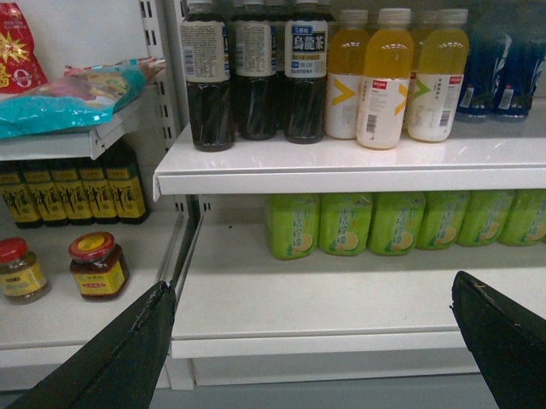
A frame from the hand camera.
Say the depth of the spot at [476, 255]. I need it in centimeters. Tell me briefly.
The distance between the lens and the spot at [476, 255] is 72.7 cm.

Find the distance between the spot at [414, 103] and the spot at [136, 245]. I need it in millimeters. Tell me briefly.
A string stretched from the spot at [414, 103] to the spot at [136, 245] would measure 629 mm.

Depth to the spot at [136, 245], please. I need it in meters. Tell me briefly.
The spot at [136, 245] has a depth from the camera of 0.765 m.

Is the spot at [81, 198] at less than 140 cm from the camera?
Yes

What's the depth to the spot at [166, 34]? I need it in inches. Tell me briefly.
In this image, the depth of the spot at [166, 34] is roughly 28.2 in.

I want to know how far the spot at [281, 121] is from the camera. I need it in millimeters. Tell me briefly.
The estimated depth of the spot at [281, 121] from the camera is 590 mm.

